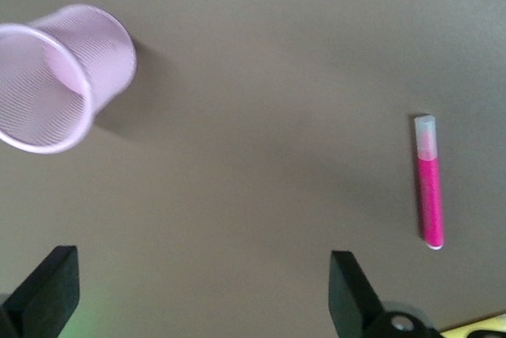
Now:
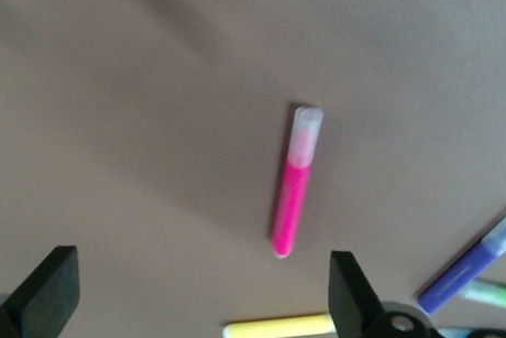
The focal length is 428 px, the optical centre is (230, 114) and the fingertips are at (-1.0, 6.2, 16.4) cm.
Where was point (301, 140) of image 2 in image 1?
[425, 139]
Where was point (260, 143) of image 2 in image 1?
[395, 150]
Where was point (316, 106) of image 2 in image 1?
[428, 113]
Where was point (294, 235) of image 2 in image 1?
[441, 224]
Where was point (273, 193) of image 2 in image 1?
[415, 190]
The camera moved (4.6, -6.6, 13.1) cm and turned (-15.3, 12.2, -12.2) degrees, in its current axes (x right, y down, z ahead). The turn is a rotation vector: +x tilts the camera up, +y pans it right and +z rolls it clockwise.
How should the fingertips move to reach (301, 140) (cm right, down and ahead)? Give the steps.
Same point in image 1: (425, 139)
Lens distortion: small
With the camera's turn undone = (425, 139) rotated by (15.3, -12.2, 12.2) degrees = (328, 55)
Disparity in y = 55 - 140 = -85 px
Pixels from centre = 55 - 114 = -59 px
Depth = (focal length * move down - pixels from centre * move ahead) / disparity = (428 * (-6.6) - (-59) * 13.1) / (-85) = (-2824.8 - (-772.9)) / (-85) = -2051.9 / (-85) = 24.1 cm
Right of the camera = (x - centre x) * depth / focal length = (301 - 230) * 24.1 / 428 = 4.0 cm
Down from the camera = (y - centre y) * depth / focal length = (140 - 114) * 24.1 / 428 = 1.5 cm
From the fingertips = (right, down, depth) - fingertips = (4.0, 1.5, 24.1) - (-1.0, 6.2, 16.4) = (5.0, -4.7, 7.7) cm
Is that point where the fingertips would close? no
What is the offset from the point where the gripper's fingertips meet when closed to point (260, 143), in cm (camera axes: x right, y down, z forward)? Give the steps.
Same point in image 1: (395, 150)
Lens distortion: small
With the camera's turn undone = (395, 150) rotated by (15.3, -12.2, 12.2) degrees = (299, 60)
Disparity in y = 60 - 143 = -83 px
Pixels from centre = 60 - 114 = -54 px
Depth = (focal length * move down - pixels from centre * move ahead) / disparity = (428 * (-6.6) - (-54) * 13.1) / (-83) = (-2824.8 - (-707.4)) / (-83) = -2117.4 / (-83) = 25.5 cm
Right of the camera = (x - centre x) * depth / focal length = (260 - 230) * 25.5 / 428 = 1.8 cm
Down from the camera = (y - centre y) * depth / focal length = (143 - 114) * 25.5 / 428 = 1.7 cm
From the fingertips = (right, down, depth) - fingertips = (1.8, 1.7, 25.5) - (-1.0, 6.2, 16.4) = (2.8, -4.5, 9.1) cm
Is that point where the fingertips would close? no
